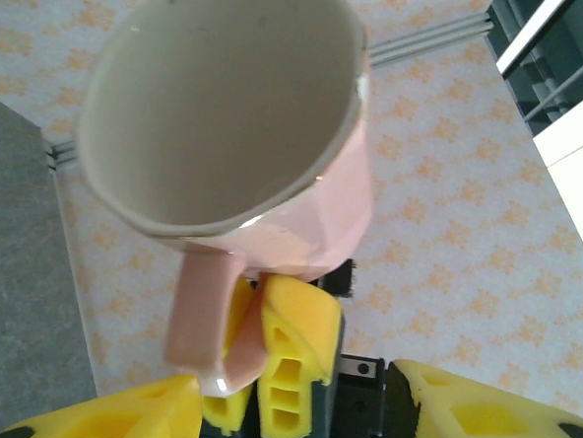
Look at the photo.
<question>Move the jaws to point at the cream glazed ceramic mug: how far each way, in cm?</question>
<answer>2.6 centimeters to the left and 4.6 centimeters up.</answer>
<question>Move the jaws to point at the handle: how far each way, in cm?</question>
<answer>2.4 centimeters to the left and 0.9 centimeters up.</answer>
<question>gripper pushed 13 centimeters where it points... still short of the cream glazed ceramic mug? Reply YES or NO.</question>
<answer>NO.</answer>
<question>how much further forward from the jaw tips to the handle
I need it in cm.</question>
<answer>1.1 centimeters.</answer>
